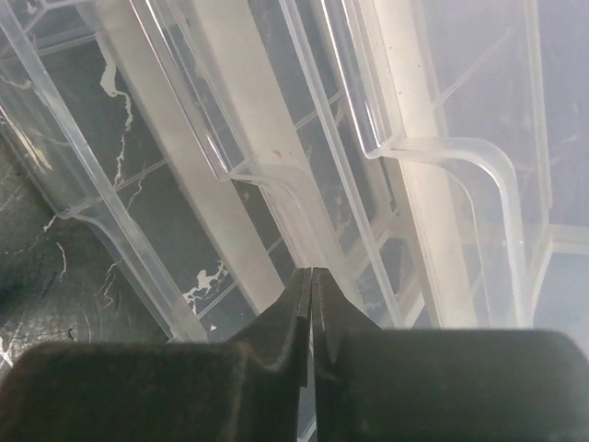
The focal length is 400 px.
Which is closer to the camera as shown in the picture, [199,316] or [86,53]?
[86,53]

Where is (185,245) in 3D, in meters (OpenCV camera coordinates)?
(-0.060, 0.014, 0.225)

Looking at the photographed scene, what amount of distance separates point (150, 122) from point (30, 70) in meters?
0.053

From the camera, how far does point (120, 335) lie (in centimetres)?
20.2

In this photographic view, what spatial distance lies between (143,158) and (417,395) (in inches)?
7.87

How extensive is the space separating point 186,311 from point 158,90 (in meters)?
0.120

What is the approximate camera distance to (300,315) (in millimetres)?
96

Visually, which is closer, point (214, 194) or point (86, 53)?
point (86, 53)

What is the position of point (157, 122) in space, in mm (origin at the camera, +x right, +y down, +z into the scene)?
(-70, -51, 210)

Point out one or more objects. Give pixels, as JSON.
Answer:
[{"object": "clear drawer fronts", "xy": [404, 138]}]

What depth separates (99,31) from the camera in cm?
18.8

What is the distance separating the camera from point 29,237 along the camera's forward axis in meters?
0.172

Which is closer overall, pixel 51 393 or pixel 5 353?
pixel 51 393

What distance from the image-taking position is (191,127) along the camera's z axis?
224 mm

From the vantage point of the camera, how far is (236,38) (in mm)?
235

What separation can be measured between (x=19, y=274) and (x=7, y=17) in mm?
103

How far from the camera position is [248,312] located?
0.854 feet

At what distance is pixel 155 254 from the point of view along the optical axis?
0.213 meters
